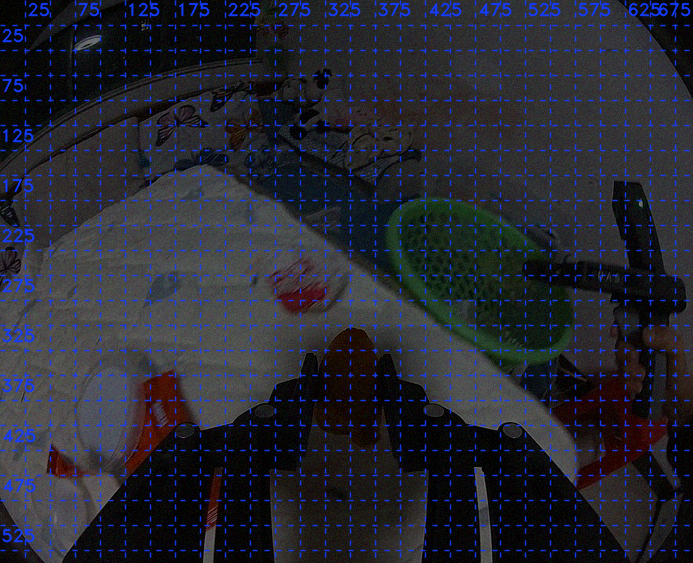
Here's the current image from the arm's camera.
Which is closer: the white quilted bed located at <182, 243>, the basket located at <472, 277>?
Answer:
white quilted bed
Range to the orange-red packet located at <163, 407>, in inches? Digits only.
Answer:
5.1
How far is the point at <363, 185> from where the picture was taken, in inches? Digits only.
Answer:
38.2
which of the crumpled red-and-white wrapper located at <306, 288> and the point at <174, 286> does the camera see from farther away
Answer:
point at <174, 286>
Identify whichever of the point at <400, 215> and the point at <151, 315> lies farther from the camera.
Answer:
point at <400, 215>
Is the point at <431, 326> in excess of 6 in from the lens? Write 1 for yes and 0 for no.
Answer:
1
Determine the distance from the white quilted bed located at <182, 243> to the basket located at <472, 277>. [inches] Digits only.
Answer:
17.5
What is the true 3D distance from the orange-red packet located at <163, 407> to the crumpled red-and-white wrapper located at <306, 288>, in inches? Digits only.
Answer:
5.1
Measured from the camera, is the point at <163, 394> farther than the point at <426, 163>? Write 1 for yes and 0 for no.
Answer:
0
